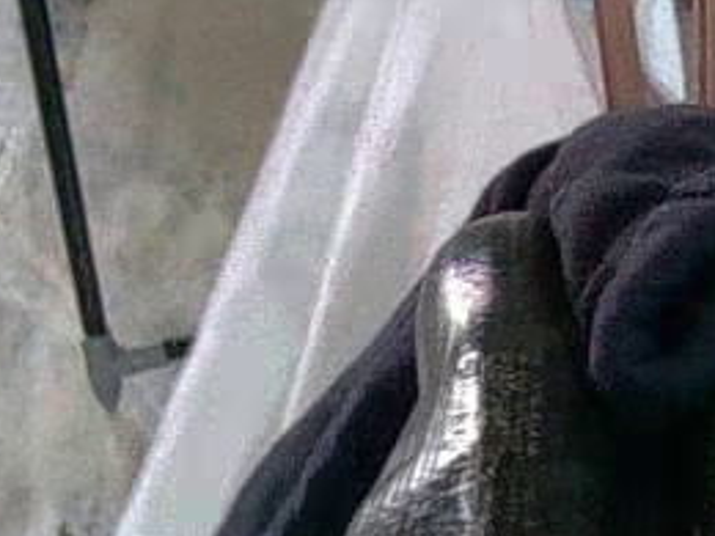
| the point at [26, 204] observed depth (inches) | 38.9 |
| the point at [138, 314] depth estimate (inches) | 36.6 |
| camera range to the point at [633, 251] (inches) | 2.7 |
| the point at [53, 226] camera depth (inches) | 38.4 |
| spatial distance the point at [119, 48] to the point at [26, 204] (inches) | 8.1 |
